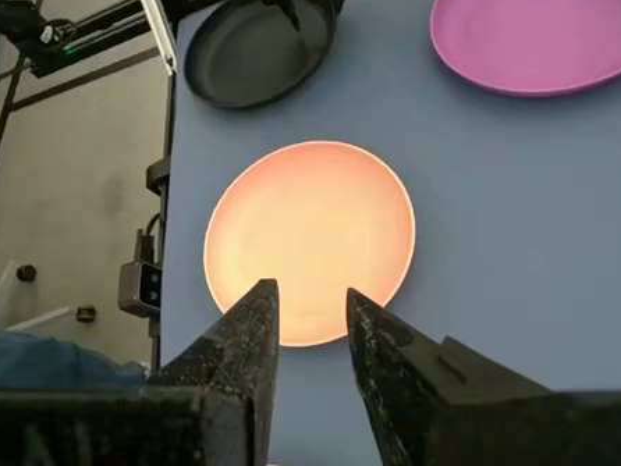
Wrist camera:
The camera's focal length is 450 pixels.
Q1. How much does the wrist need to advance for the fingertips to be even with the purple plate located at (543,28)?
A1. 349 mm

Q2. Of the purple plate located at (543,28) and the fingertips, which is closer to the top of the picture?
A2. the purple plate located at (543,28)

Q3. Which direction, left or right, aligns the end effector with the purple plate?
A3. right

